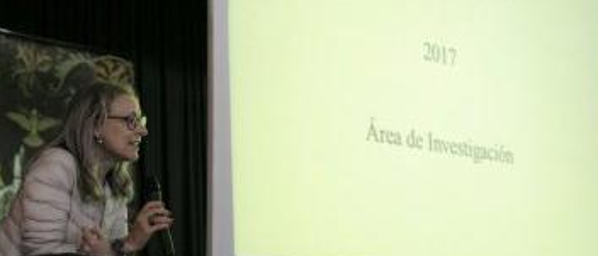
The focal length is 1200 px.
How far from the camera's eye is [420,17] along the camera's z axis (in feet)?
11.2

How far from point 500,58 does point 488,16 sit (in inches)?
5.1

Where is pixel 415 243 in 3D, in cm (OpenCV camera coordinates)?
(31, 31, 319)

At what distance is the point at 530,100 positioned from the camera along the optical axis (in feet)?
11.8

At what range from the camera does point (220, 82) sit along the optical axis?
9.28 ft

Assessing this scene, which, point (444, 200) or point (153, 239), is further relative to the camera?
point (153, 239)

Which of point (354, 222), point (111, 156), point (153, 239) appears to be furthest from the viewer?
point (153, 239)

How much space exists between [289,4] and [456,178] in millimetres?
703

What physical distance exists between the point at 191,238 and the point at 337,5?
57.1 inches

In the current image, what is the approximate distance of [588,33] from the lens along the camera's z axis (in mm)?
3862

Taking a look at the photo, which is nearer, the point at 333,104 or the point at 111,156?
the point at 111,156

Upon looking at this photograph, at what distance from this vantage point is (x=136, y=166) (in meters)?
4.24

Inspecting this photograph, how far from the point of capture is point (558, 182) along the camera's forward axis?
3.60 metres

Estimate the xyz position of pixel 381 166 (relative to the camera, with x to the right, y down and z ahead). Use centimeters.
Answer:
(22, 10, 317)

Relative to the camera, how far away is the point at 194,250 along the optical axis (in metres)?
4.33

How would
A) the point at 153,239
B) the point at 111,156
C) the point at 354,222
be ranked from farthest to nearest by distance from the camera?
1. the point at 153,239
2. the point at 354,222
3. the point at 111,156

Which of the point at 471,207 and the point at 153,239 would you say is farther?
the point at 153,239

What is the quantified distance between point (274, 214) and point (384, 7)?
29.2 inches

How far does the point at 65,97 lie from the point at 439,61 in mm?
1376

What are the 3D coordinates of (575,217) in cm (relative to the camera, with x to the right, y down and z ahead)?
(82, 27, 362)

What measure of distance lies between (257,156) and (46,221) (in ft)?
2.19

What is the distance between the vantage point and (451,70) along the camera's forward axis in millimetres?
3428

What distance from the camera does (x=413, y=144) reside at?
3.27 meters
